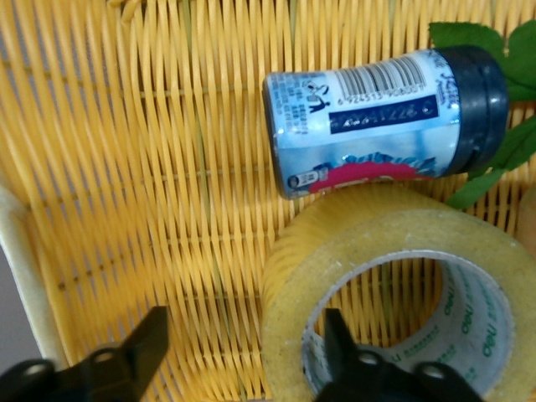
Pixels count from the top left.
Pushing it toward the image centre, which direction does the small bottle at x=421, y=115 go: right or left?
left
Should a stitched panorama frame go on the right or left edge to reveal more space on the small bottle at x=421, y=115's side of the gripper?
right
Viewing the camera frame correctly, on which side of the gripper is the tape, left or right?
right
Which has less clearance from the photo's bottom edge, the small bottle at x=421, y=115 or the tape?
the tape
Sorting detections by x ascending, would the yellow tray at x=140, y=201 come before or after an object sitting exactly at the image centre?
before
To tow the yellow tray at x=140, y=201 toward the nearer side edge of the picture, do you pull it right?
no
